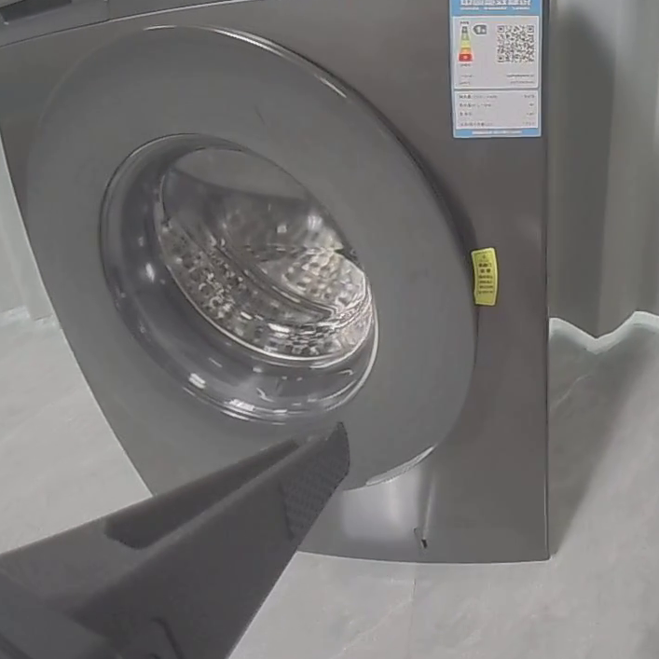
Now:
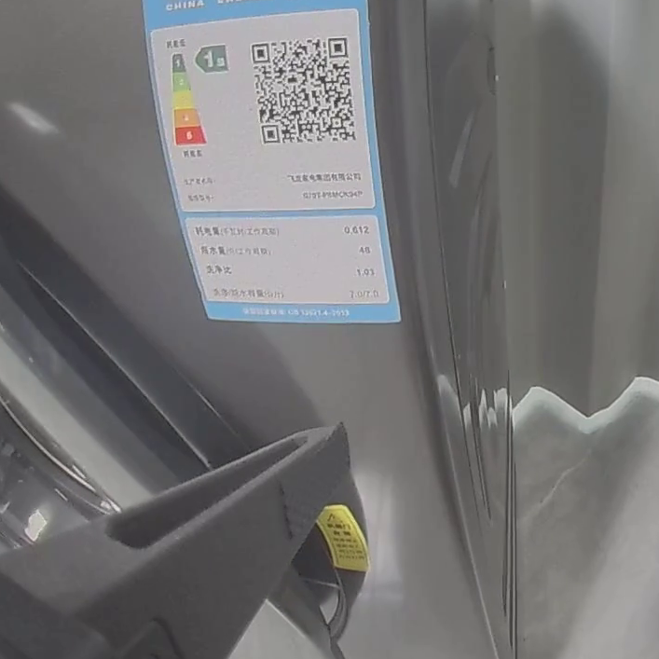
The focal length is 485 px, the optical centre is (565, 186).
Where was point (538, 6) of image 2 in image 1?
[562, 7]
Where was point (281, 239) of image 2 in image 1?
[497, 99]
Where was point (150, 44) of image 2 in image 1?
[450, 21]
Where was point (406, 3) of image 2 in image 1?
[552, 14]
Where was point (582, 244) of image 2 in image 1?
[593, 191]
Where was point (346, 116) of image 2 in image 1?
[531, 53]
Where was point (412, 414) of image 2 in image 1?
[538, 184]
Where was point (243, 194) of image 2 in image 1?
[484, 81]
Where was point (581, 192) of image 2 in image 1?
[593, 150]
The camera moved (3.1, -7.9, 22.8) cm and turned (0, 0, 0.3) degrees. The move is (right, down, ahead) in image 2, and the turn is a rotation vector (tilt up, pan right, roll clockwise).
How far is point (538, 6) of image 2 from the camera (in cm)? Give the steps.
Match in image 1: (562, 7)
Lens distortion: too large to triangulate
Depth by eye ~ 67.5 cm
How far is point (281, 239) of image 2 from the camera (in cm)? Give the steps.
Match in image 1: (497, 99)
Lens distortion: too large to triangulate
Depth by eye ~ 12.7 cm
